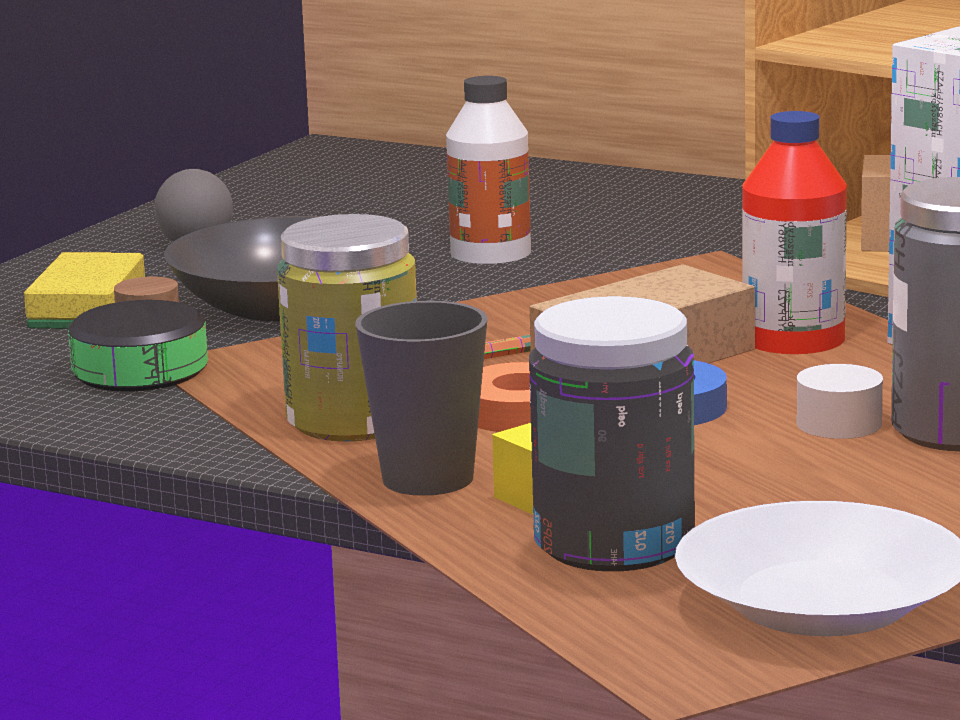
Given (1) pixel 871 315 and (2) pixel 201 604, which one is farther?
(2) pixel 201 604

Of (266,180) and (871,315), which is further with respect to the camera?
(266,180)

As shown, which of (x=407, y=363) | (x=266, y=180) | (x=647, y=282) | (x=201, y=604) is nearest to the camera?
(x=407, y=363)

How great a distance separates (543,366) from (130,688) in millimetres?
2093

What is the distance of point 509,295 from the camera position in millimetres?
1813

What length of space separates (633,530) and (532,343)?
326 mm

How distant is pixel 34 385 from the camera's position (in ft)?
5.486

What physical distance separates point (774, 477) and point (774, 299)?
21.8 centimetres

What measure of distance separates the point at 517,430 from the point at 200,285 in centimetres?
36.9

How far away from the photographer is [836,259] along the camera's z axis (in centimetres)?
166.7

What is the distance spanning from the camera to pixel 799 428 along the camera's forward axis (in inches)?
60.98

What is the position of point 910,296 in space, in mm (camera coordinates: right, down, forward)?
(239, -35, 1489)

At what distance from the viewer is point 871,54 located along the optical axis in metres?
1.767

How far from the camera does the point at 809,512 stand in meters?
1.373

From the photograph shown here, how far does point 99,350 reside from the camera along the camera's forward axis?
1.642 m

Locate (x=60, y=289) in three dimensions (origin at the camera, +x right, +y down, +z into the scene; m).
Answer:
(-0.277, -0.047, 1.775)

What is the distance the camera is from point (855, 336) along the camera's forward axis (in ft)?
5.597
